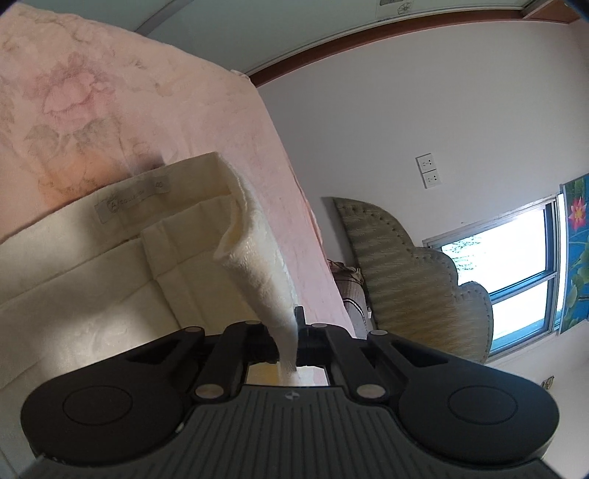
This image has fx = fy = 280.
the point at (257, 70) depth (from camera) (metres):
1.166
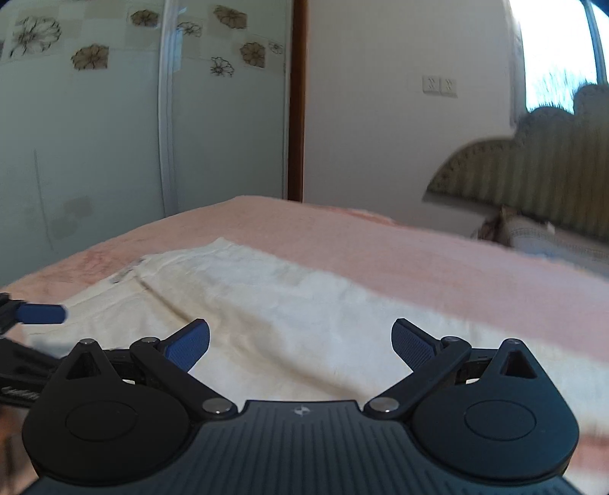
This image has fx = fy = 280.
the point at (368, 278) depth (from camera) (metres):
0.420
